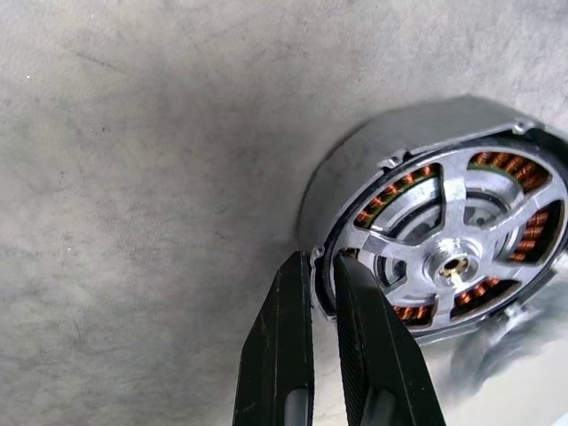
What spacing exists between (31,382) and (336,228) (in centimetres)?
10.4

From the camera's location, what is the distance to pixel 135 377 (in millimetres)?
121

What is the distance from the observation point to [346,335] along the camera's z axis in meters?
0.08

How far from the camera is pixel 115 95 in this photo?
0.08 m

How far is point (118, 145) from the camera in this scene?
0.08m

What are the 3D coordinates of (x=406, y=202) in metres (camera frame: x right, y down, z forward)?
(0.033, -0.003, 0.093)

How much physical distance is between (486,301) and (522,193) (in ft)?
0.15

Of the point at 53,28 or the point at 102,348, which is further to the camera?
the point at 102,348

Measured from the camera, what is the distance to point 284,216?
110 mm

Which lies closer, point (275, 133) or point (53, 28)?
point (53, 28)

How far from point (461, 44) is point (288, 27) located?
0.175 ft

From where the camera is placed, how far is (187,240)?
102 millimetres

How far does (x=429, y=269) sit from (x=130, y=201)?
0.282 ft

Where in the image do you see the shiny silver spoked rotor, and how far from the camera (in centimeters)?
(448,257), 9.8 centimeters

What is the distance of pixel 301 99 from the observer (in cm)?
9.4

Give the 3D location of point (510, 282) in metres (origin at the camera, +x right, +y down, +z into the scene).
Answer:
(0.079, 0.024, 0.119)

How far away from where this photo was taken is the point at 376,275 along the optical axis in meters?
0.11
